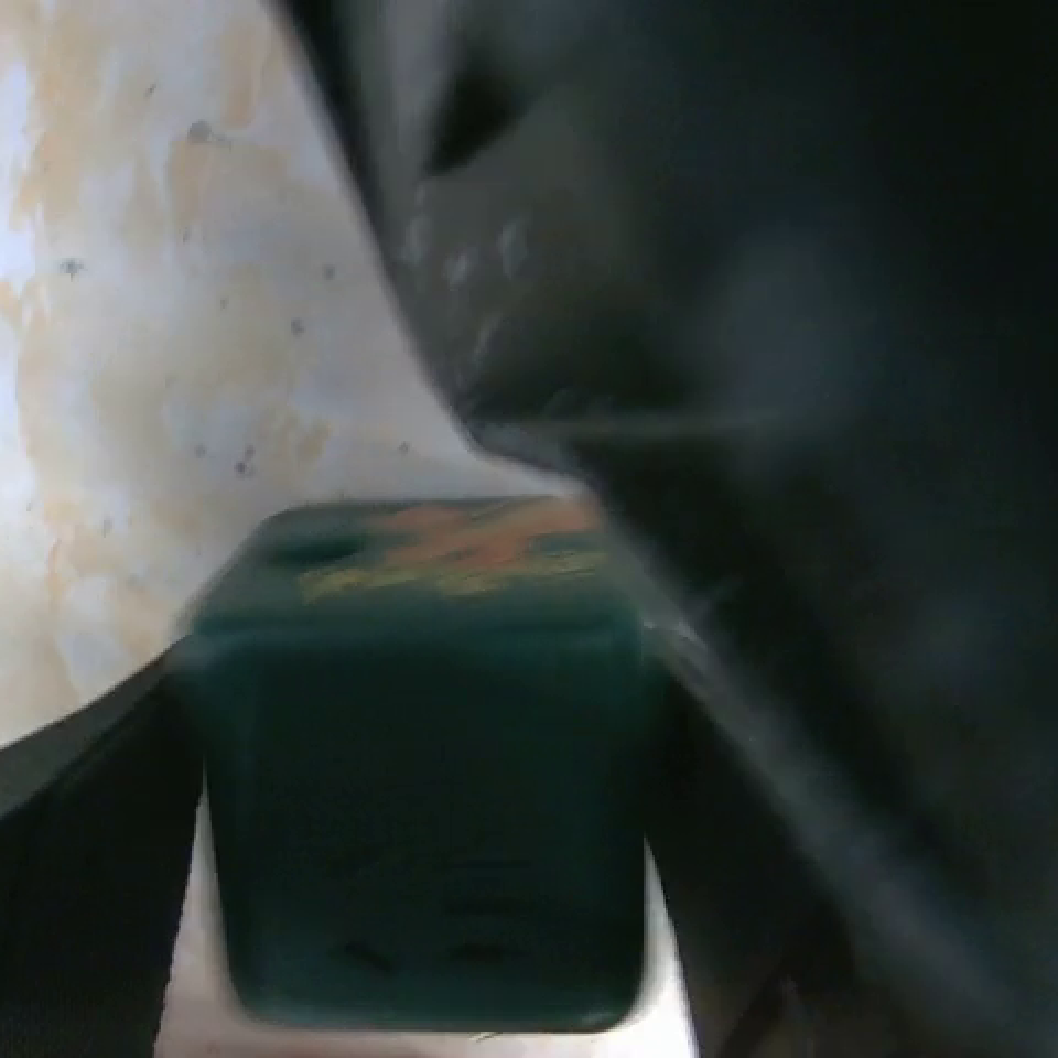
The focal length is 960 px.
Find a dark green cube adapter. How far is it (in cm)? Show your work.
Position in the image: (417, 673)
Opposite edges: (206, 764), (651, 764)
Size in the image = 651 - 206 = 445 px
Physical size ≈ 5.0 cm
Depth = focal length · physical size / size in the image = 960 · 5.0 / 445 = 10.8 cm
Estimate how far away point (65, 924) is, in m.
0.081
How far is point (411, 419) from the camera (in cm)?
15.5
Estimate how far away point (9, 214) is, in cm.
15.1
